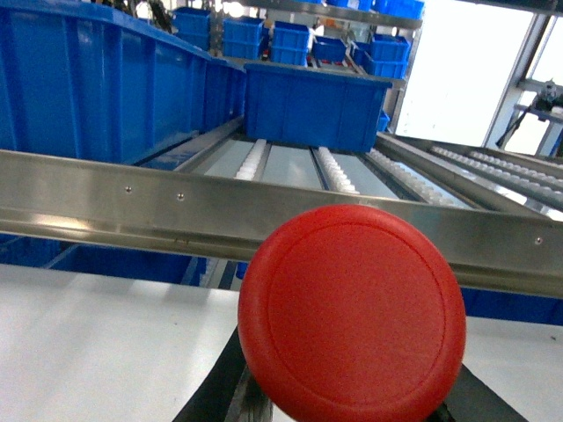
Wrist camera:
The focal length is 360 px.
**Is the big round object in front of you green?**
No, it's red.

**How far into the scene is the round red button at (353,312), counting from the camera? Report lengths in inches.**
The round red button at (353,312) appears at a camera distance of 2.4 inches.

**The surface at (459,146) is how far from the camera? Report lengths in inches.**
The surface at (459,146) has a depth from the camera of 52.0 inches.

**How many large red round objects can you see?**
Just one.

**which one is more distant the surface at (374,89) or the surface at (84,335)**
Comparing the surface at (374,89) with the surface at (84,335), the object at greater depth is the surface at (374,89).

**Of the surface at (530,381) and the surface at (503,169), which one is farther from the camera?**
Of the surface at (503,169) and the surface at (530,381), the one farther from the camera is the surface at (503,169).

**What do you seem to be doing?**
You seem to be approaching or holding a round red object above a white surface, in front of a metal conveyor-like structure.

